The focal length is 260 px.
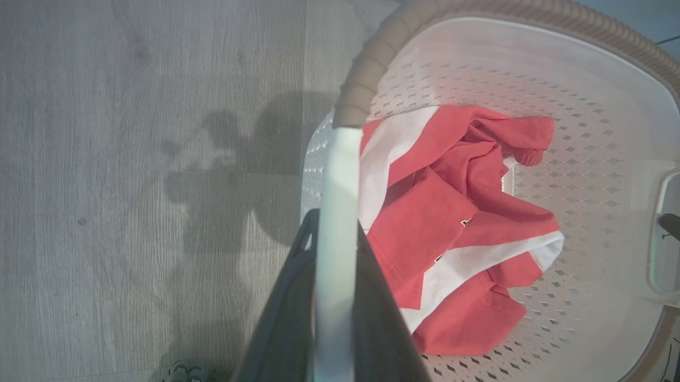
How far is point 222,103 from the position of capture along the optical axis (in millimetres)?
406

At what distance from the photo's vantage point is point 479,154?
197 millimetres

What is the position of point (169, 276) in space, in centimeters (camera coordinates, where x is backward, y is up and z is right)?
(-39.0, -14.1, -25.9)

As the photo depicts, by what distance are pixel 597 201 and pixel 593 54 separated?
0.492ft

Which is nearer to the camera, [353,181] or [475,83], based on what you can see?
[353,181]

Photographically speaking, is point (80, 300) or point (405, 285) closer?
point (405, 285)

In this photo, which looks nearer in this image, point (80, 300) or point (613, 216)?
point (613, 216)

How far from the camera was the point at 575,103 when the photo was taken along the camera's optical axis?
7.26 inches

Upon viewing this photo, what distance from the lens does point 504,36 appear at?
0.120 m

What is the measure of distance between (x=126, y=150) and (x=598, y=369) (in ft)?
1.873

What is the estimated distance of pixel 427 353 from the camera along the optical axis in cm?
19.2

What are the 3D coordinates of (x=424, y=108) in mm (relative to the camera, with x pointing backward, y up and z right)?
(-195, 57, 65)

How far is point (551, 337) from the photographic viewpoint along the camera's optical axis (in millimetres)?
209

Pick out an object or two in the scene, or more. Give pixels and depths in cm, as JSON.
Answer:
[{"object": "basket", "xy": [585, 132], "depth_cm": 20.6}]

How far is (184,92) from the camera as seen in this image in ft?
1.271

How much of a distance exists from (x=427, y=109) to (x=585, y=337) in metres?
0.227

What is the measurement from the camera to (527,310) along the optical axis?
0.766 ft

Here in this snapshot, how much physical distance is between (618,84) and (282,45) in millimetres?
423
